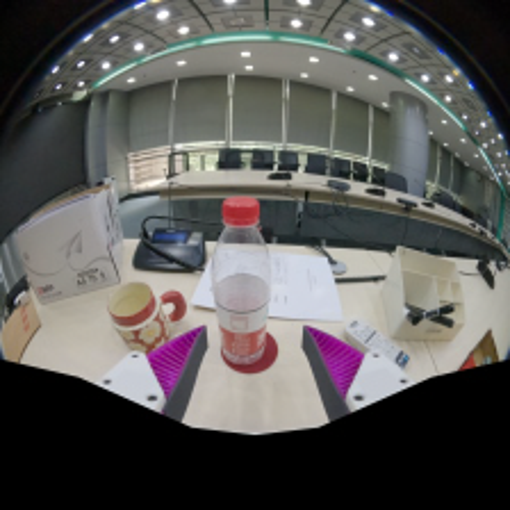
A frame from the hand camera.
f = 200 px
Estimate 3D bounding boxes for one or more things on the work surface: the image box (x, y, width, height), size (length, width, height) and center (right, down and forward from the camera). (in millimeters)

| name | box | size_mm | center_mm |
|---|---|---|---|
| floral ceramic mug | [109, 282, 78, 71] | [115, 75, 93] | [-157, 103, 266] |

